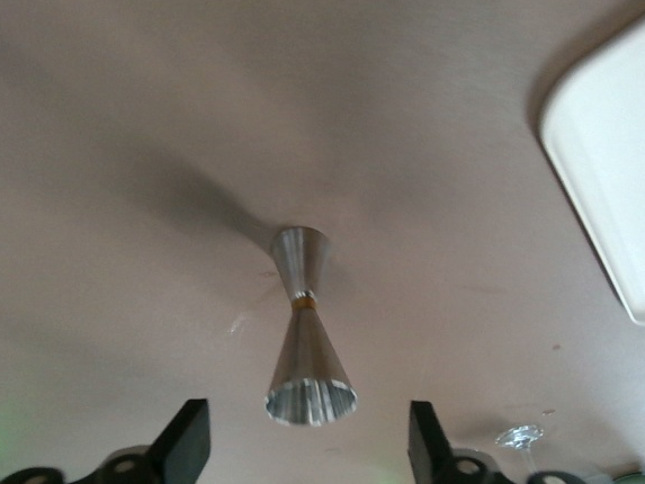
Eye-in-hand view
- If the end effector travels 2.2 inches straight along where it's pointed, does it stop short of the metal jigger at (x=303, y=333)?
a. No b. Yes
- b
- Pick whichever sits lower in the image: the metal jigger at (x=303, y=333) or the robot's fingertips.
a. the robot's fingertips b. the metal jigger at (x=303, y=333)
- a
